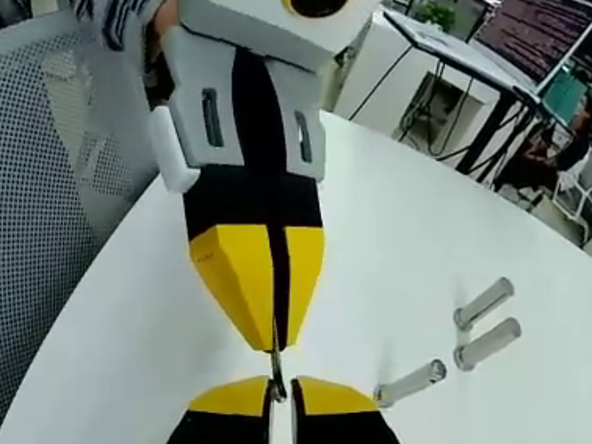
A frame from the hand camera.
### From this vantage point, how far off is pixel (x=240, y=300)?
about 4.2 inches

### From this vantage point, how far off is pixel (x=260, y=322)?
about 4.2 inches

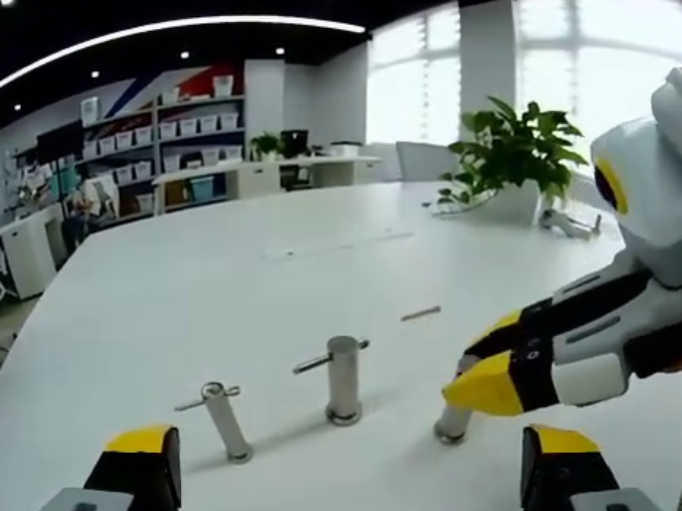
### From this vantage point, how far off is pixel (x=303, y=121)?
about 210.6 inches

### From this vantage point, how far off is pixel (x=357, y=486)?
about 5.7 inches

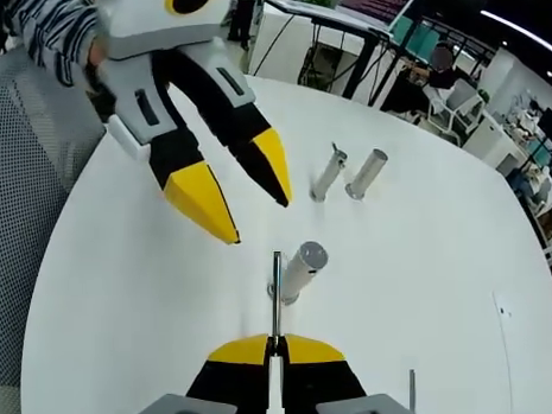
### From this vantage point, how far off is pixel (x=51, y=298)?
about 5.1 inches

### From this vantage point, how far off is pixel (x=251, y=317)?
about 6.9 inches

